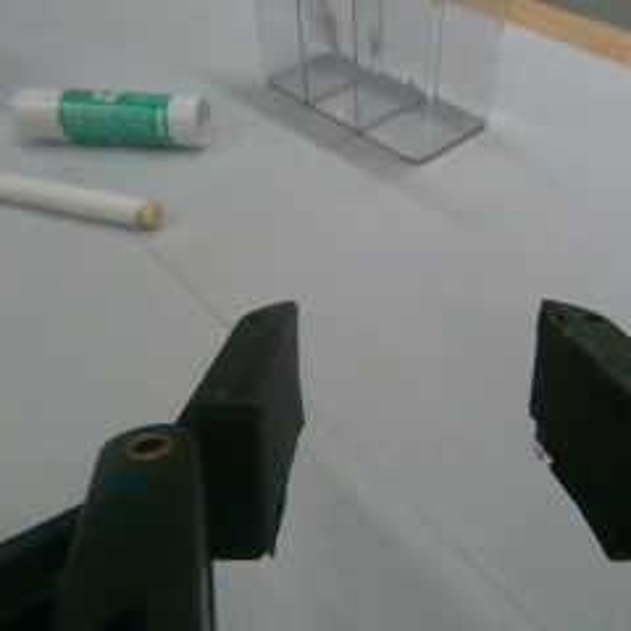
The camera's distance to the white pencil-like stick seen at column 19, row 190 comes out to 25.8cm.
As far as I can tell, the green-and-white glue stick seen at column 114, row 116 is 28.0cm from the camera.
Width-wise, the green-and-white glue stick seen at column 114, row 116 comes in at 2.5cm.
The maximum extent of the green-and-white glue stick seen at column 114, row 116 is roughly 10.0cm.
